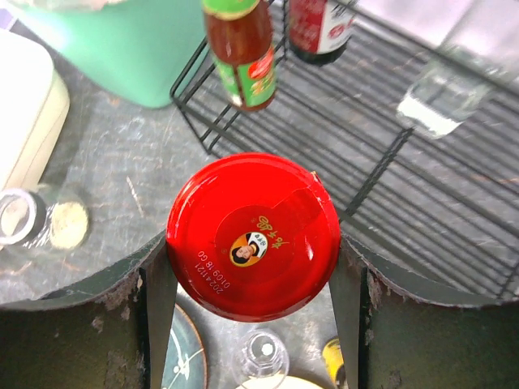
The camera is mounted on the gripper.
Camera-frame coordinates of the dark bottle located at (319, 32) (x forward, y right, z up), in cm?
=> (28.6, 5.6, 14.7)
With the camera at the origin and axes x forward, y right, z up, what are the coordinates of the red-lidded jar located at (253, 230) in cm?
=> (11.6, -0.2, -1.3)
